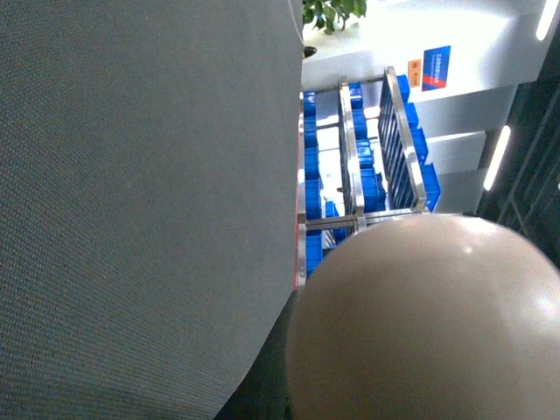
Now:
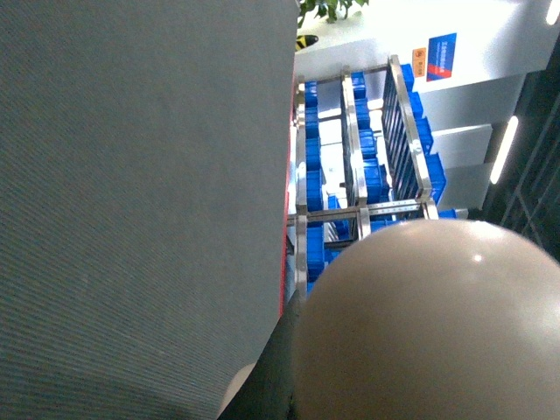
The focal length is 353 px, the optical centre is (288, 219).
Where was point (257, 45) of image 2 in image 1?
[272, 97]
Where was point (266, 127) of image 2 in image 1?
[280, 169]
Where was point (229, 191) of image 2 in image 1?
[256, 237]
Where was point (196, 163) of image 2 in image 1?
[236, 224]
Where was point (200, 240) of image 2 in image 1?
[240, 285]
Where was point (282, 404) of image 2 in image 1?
on the gripper
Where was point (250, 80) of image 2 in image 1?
[268, 133]
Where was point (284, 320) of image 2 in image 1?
on the gripper
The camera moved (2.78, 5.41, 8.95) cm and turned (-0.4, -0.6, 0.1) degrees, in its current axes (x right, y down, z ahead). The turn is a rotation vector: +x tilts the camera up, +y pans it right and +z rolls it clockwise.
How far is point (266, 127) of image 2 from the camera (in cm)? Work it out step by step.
Match in image 1: (280, 169)
Lens distortion: small
Corrected for the turn = (280, 169) rotated by (0.4, 0.6, -0.1) degrees = (284, 167)
Shift in y = 167 - 127 = 40 px
Pixels from centre = 167 - 219 = -52 px
Depth = (focal length · move down - pixels from centre · move ahead) / shift = (353 · 5.41 - (-52) · 8.95) / 40 = (1909.73 - (-465.4)) / 40 = 2375.13 / 40 = 59.4 cm
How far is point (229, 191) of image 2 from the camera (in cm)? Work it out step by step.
Match in image 1: (256, 237)
Lens distortion: small
Corrected for the turn = (256, 237) rotated by (0.4, 0.6, -0.1) degrees = (260, 235)
Shift in y = 235 - 191 = 44 px
Pixels from centre = 235 - 219 = 16 px
Depth = (focal length · move down - pixels from centre · move ahead) / shift = (353 · 5.41 - 16 · 8.95) / 44 = (1909.73 - 143.2) / 44 = 1766.53 / 44 = 40.1 cm
